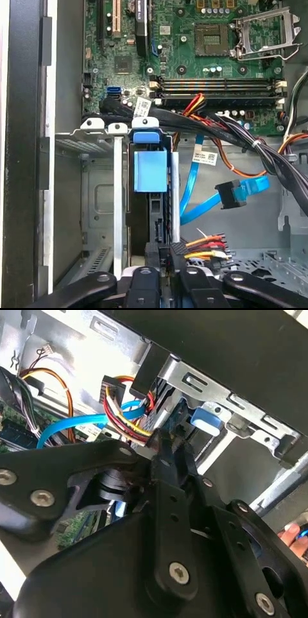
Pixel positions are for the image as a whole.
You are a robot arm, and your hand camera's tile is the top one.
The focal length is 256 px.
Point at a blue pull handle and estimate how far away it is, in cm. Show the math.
Pixel: (144, 136)
Endpoints: (132, 137), (159, 137)
Span in pixels = 159 - 132 = 27 px
Actual span ≈ 1.7 cm
Depth = focal length · actual span / span in pixels = 256 · 1.7 / 27 = 16.1 cm
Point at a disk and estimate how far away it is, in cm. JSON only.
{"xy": [149, 169], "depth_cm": 16.4}
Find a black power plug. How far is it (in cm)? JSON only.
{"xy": [156, 217], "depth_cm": 16.7}
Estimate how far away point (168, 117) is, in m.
0.235
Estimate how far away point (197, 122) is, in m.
0.236
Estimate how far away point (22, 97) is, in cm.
15.0
